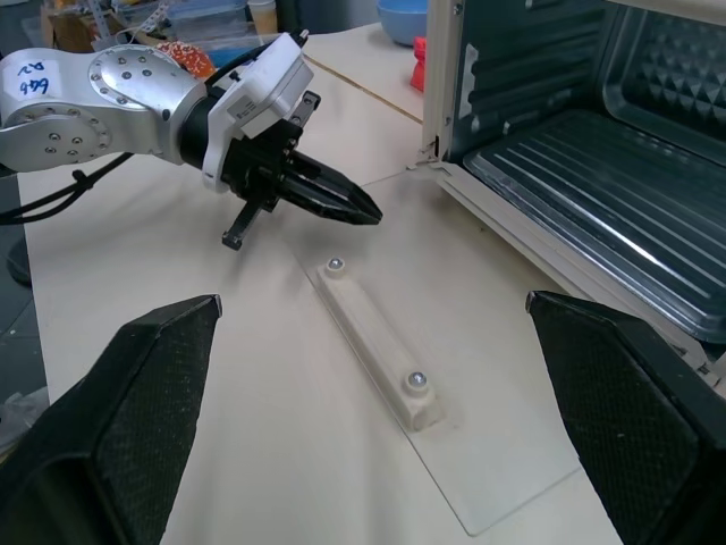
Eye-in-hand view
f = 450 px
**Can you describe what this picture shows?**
A robot arm with a black gripper reaches over a white table beside an open oven whose glass door, fitted with a white handle, is lowered, while two dark gripper fingers frame the view.

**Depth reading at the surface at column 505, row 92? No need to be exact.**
Roughly 35 centimetres

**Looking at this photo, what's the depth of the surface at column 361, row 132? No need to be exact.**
Roughly 48 centimetres

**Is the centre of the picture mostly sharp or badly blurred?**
Mostly sharp

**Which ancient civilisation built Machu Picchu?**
The Inca

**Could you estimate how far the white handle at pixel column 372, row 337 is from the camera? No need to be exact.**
Roughly 26 centimetres

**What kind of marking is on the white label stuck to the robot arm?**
Handwritten blue characters

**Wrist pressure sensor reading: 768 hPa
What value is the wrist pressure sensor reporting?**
768 hPa

